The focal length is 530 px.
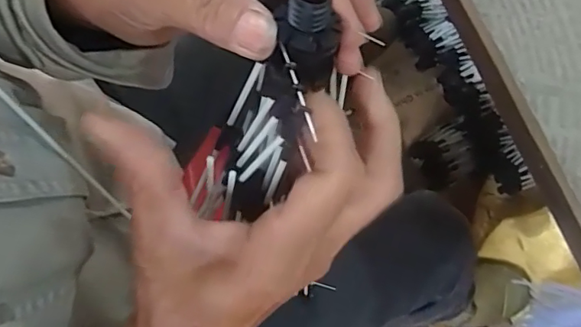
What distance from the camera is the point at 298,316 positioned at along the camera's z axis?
44.0 centimetres

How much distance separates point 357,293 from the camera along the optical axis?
443 mm

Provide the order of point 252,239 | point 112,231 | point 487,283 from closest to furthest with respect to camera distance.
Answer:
point 252,239, point 112,231, point 487,283

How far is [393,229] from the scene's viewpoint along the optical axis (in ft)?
1.49

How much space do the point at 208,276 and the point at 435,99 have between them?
81.8 centimetres

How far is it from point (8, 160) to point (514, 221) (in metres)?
0.71

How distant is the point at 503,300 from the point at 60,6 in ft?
2.63

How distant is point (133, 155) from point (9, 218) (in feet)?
0.25

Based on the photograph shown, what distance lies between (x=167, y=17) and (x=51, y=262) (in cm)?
12.3

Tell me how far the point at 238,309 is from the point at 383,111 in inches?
3.63

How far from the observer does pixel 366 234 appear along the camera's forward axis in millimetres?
452

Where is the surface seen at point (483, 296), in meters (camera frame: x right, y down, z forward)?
(0.306, 0.211, 0.817)

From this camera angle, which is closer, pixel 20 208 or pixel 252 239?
pixel 252 239

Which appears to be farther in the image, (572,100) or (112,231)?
(112,231)

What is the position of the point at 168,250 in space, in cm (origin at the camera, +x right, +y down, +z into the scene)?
(-4.3, 3.1, 19.5)

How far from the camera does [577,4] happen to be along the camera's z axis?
279mm

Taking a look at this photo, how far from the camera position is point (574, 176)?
25.9cm

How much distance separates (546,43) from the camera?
0.28 metres

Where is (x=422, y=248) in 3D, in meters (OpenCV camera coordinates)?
(0.114, 0.073, 0.446)

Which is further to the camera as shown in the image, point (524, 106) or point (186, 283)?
point (524, 106)

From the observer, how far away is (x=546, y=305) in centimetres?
70.4

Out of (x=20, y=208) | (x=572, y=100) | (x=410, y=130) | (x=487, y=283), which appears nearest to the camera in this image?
(x=20, y=208)

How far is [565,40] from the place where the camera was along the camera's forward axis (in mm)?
275
